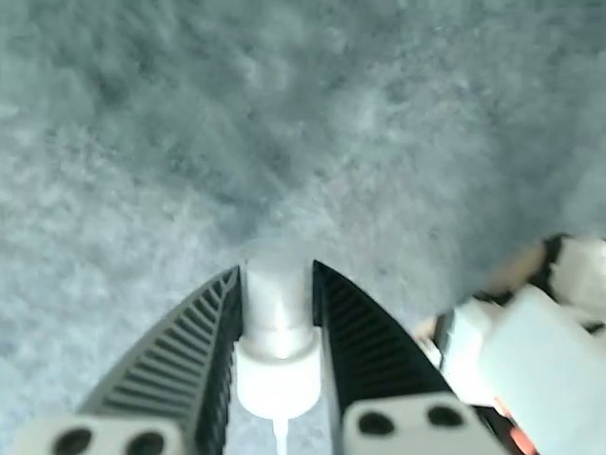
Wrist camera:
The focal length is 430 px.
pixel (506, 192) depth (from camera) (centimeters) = 17
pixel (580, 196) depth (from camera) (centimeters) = 18
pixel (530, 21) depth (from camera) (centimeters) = 13
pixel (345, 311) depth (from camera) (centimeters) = 11
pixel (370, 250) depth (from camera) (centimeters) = 17
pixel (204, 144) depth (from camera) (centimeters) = 13
